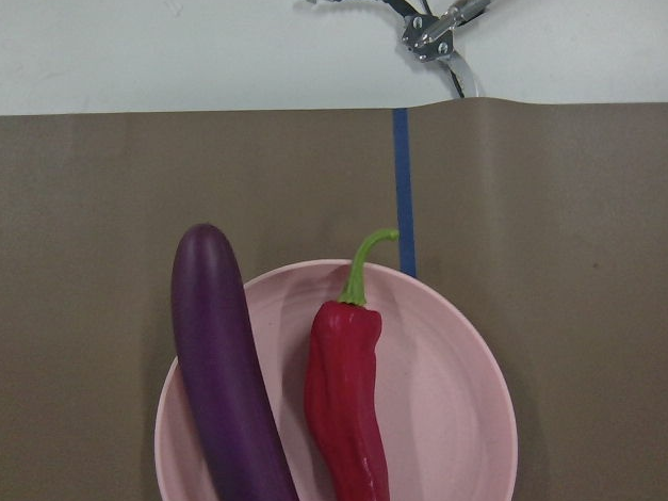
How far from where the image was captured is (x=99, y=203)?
341 mm

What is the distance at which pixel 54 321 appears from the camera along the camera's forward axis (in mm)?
323

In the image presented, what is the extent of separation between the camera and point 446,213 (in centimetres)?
33.0

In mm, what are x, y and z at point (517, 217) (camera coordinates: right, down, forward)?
(121, -22, 327)

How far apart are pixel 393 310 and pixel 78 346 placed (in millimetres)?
204

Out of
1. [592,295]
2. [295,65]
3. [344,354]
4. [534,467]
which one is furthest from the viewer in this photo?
[295,65]

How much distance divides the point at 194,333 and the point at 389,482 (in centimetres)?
14.6

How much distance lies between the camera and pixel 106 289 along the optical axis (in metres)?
0.327

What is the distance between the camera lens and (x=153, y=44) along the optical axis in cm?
48.8

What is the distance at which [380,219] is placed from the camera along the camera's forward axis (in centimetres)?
33.1

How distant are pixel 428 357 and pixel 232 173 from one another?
18.0cm

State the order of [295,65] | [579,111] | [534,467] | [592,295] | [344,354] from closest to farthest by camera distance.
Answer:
[344,354] < [534,467] < [592,295] < [579,111] < [295,65]

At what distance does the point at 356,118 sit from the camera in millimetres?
349

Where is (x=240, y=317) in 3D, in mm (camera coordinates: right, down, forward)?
(-50, 36, 264)

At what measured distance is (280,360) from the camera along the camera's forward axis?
308mm

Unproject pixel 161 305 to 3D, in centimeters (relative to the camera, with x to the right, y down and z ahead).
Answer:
(-11.3, 3.6, 32.3)

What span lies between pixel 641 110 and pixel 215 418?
0.341 metres

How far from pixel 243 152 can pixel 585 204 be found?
9.21 inches

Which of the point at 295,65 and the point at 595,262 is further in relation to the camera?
the point at 295,65

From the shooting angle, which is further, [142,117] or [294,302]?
[142,117]

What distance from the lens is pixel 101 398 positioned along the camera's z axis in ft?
1.019

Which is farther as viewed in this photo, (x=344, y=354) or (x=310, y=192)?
(x=310, y=192)

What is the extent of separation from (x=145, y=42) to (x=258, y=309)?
33.4 centimetres
